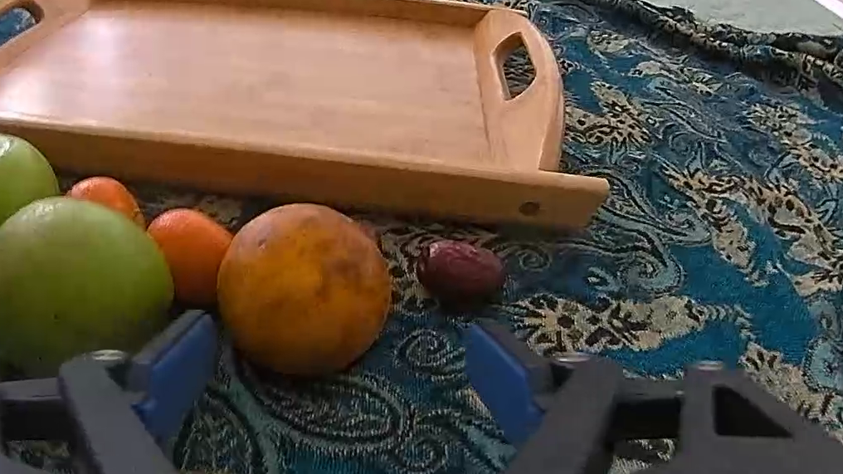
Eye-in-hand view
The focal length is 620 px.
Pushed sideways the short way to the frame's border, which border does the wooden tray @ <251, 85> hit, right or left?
left
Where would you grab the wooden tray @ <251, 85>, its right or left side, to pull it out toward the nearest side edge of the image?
left
